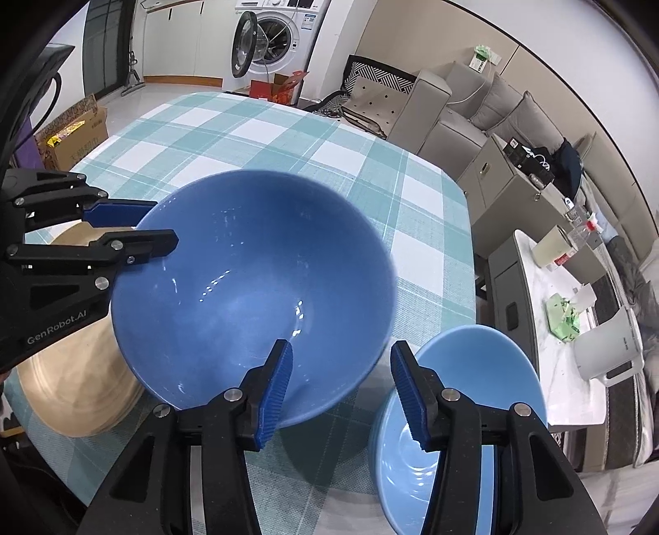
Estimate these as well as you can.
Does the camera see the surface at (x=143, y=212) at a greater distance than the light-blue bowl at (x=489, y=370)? no
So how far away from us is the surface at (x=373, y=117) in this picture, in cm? 159.3 centimeters
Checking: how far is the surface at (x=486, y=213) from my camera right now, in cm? 75.1 centimeters
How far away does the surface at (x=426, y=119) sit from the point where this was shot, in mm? 1048 millimeters
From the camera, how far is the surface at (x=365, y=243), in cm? 16.5 centimeters
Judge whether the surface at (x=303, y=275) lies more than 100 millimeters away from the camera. yes
